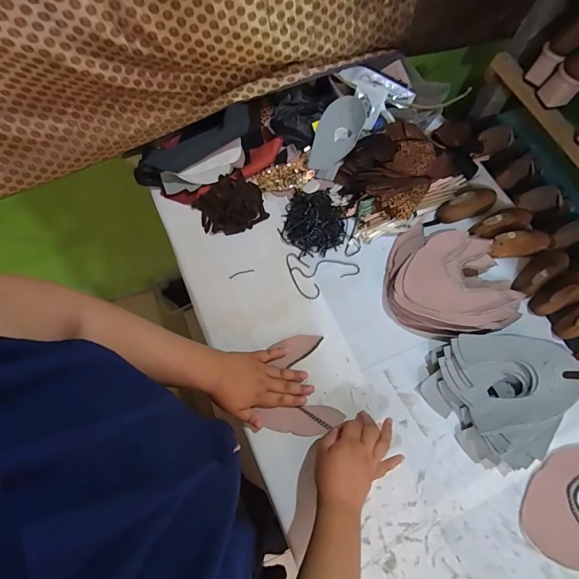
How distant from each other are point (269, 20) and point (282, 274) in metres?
0.472

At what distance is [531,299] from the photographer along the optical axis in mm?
675

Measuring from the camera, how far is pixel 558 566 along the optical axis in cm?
52.1

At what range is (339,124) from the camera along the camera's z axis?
2.465 feet

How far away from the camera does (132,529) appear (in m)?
0.216

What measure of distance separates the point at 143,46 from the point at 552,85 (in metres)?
0.766

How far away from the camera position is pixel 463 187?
2.439 ft

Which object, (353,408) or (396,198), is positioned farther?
(396,198)

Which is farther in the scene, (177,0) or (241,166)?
(241,166)

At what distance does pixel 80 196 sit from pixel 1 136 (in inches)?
8.00

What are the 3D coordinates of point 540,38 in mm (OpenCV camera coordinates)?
(531, -531, 754)

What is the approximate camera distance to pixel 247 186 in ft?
2.483

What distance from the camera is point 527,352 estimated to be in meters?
0.570

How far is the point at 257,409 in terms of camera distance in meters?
0.583

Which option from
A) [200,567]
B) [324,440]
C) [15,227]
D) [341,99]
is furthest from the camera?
[15,227]

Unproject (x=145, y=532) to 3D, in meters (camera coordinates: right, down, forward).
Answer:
(-0.090, 0.151, 0.221)

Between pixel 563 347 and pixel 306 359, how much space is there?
1.354 feet

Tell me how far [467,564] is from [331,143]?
0.762 m

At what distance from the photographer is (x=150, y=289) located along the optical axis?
1.498 meters

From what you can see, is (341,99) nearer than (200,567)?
No

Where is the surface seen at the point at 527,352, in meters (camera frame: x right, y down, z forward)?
(0.382, 0.101, 0.570)

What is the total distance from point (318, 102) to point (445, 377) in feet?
1.991

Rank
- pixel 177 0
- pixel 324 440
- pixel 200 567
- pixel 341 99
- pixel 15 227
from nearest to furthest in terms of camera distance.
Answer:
pixel 200 567 < pixel 324 440 < pixel 177 0 < pixel 341 99 < pixel 15 227
